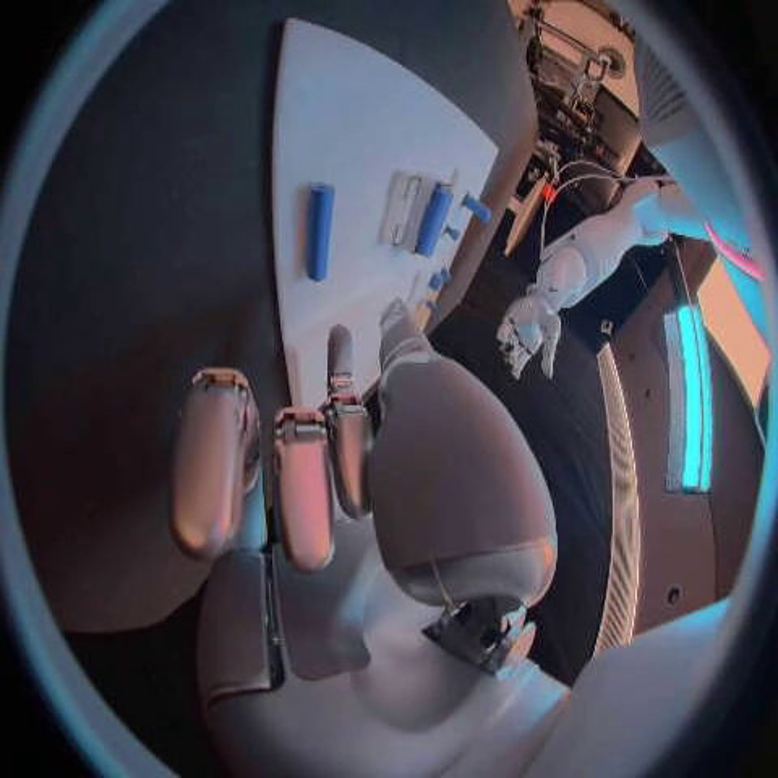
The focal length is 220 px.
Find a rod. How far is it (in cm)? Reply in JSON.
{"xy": [320, 232], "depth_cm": 11.3}
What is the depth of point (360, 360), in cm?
31.7
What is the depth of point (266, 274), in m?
0.118
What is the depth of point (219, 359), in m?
0.119
